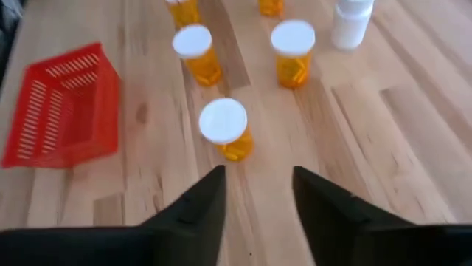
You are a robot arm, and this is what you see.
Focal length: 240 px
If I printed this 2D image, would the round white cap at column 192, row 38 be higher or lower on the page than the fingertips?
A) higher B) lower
A
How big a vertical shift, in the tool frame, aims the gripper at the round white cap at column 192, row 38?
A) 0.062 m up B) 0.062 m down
A
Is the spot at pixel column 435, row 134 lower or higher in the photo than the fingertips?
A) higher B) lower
A
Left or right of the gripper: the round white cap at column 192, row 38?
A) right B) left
B
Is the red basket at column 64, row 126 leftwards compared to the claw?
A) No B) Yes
B
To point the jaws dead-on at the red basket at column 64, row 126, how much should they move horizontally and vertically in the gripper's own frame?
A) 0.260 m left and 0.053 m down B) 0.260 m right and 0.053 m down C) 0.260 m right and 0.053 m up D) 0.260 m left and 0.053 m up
A
